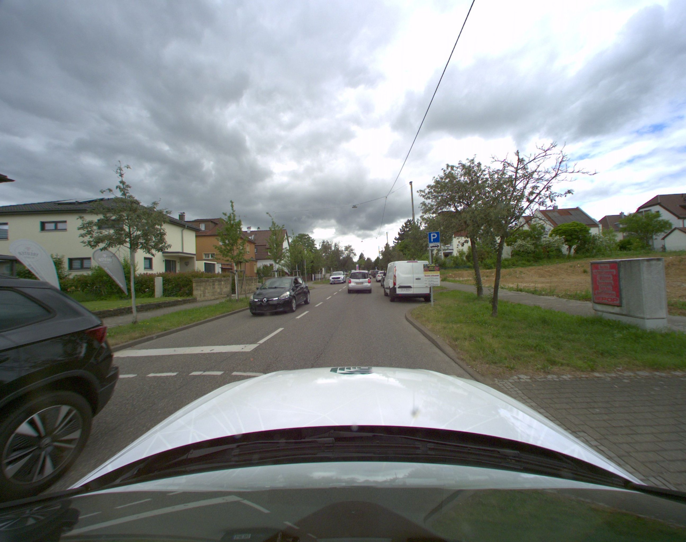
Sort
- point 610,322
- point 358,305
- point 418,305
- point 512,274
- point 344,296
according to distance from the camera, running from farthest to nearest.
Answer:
point 512,274, point 344,296, point 358,305, point 418,305, point 610,322

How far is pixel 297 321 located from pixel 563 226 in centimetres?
5417

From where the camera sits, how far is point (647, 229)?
45.5 metres

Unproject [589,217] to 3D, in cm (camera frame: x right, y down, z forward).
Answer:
(5044, -1078, 5350)

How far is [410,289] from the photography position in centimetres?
1186

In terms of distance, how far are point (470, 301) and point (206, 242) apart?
33459mm

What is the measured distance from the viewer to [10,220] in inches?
768

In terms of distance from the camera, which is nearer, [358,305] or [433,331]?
[433,331]

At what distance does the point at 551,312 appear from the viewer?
6.67 meters

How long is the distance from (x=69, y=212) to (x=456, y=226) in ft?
88.1

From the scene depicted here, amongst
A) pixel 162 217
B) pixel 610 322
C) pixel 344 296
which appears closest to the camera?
pixel 610 322

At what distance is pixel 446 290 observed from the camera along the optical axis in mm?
16273

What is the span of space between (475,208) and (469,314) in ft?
10.3

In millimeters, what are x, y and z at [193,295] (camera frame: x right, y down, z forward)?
(-9453, 1548, 15706)

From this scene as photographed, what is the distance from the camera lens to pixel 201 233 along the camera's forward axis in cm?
3423

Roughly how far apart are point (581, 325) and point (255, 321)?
28.3 ft

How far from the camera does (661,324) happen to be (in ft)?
17.4

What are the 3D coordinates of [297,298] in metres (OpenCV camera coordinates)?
(-2.14, 1.19, 10.81)

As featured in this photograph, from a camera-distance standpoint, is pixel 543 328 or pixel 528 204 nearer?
pixel 543 328

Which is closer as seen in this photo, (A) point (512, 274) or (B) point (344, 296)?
(B) point (344, 296)

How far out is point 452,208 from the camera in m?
11.7

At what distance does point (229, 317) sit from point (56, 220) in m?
21.0

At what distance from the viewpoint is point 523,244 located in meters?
42.7
